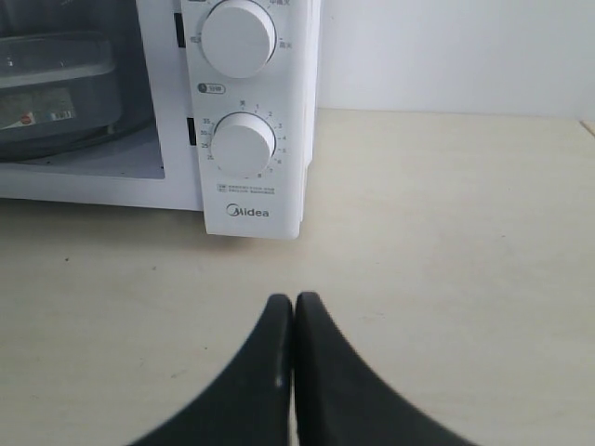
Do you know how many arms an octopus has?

An octopus has eight arms.

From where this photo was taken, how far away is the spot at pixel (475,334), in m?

0.344 metres.

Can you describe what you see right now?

I see a white Midea microwave with two round dials standing on a pale tabletop, with the dark fingers of my gripper at the bottom of the view.

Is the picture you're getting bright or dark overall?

Bright overall

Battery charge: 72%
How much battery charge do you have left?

72%

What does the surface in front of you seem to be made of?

It looks like pale wood or a wood-effect laminate.

